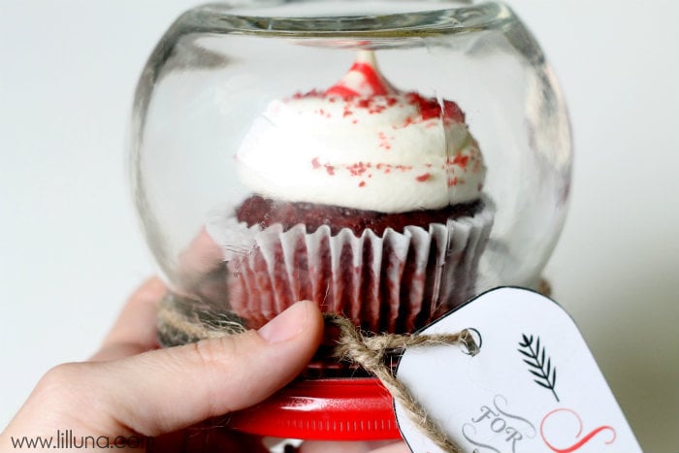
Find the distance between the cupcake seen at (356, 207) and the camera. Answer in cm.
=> ~33.4 centimeters
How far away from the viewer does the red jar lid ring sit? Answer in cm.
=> ~33.4 centimeters
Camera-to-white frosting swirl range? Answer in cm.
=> ~33.2 centimeters
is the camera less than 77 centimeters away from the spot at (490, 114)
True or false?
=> True
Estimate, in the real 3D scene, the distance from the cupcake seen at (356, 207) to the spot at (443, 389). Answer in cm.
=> ~5.0 centimeters
